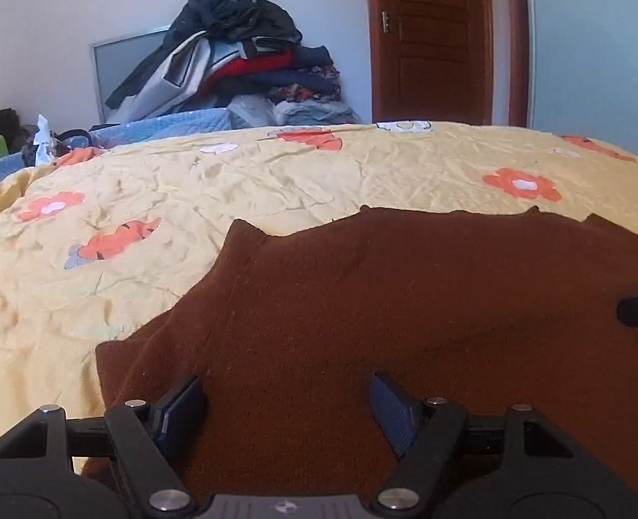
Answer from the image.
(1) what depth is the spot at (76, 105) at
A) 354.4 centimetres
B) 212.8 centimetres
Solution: B
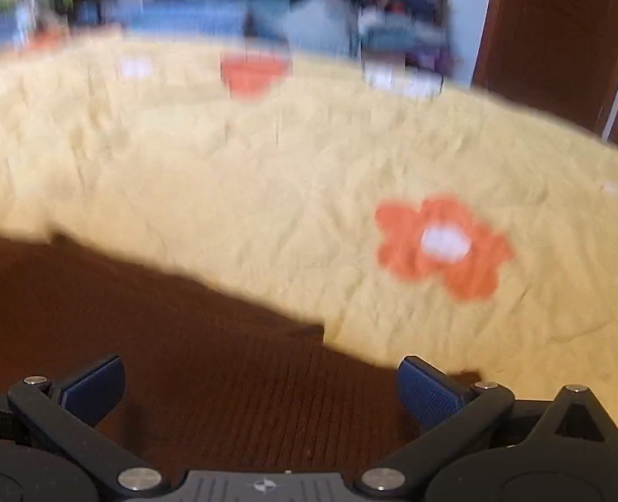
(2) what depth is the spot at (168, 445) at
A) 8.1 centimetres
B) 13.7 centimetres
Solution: B
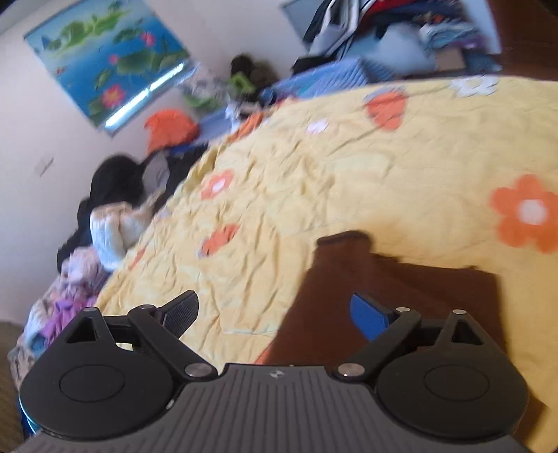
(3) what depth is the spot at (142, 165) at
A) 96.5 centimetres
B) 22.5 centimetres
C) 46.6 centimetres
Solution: A
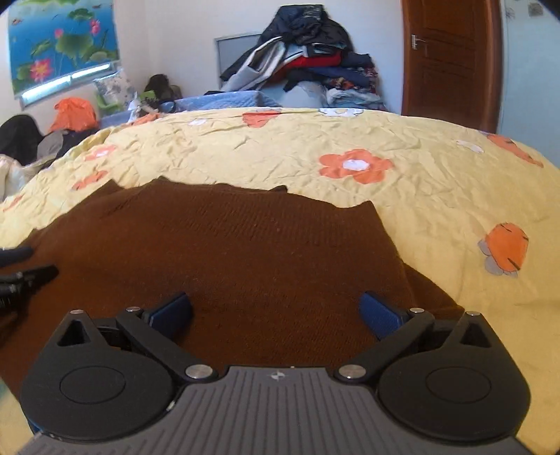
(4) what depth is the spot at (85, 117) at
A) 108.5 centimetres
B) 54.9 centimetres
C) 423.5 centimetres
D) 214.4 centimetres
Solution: A
